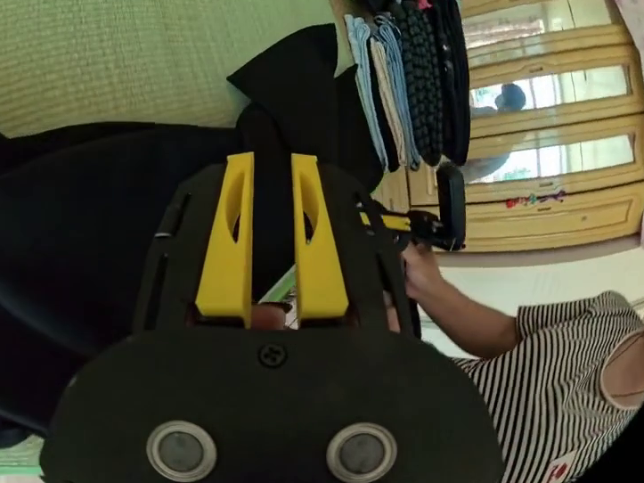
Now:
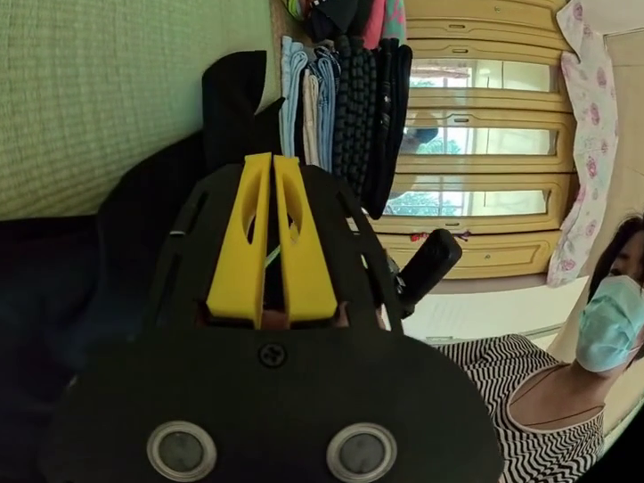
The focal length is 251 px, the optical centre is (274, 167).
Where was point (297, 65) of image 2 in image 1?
[363, 36]
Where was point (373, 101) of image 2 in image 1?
[434, 52]
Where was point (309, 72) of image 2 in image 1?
[374, 40]
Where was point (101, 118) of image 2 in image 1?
[225, 70]
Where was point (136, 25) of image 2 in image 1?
[235, 12]
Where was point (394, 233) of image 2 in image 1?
[491, 202]
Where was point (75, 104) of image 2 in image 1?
[207, 60]
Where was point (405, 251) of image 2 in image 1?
[500, 220]
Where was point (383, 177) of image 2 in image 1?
[459, 121]
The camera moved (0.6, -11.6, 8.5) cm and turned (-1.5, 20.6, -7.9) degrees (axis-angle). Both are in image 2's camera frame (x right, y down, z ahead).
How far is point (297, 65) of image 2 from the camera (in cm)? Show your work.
Match in image 1: (363, 36)
Lens distortion: too large to triangulate
Depth by eye ≈ 64.6 cm
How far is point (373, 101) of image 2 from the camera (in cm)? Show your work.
Match in image 1: (434, 52)
Lens distortion: too large to triangulate
Depth by eye ≈ 59.2 cm
